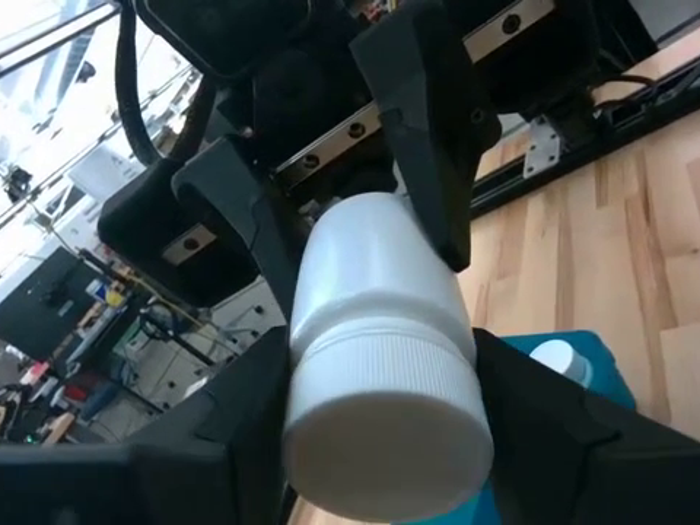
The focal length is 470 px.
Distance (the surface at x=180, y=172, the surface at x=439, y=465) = 0.124 metres
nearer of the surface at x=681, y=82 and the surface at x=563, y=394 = The surface at x=563, y=394
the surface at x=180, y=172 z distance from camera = 0.156 metres
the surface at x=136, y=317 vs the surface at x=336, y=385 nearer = The surface at x=336, y=385
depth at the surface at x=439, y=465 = 0.078 metres
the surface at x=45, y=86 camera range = 3.212 metres
